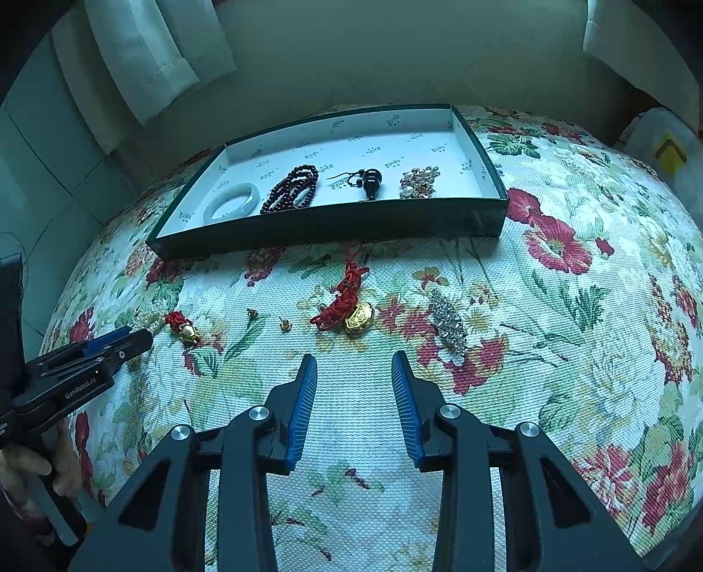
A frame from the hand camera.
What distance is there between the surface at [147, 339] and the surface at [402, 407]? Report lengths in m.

About 0.208 metres

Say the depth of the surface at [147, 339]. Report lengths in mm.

About 174 millimetres

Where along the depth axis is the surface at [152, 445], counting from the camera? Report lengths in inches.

About 5.2 inches

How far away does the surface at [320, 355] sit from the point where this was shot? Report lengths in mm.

About 155 millimetres

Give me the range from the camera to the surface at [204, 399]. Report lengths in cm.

About 15.0 centimetres

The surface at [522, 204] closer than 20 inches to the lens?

Yep

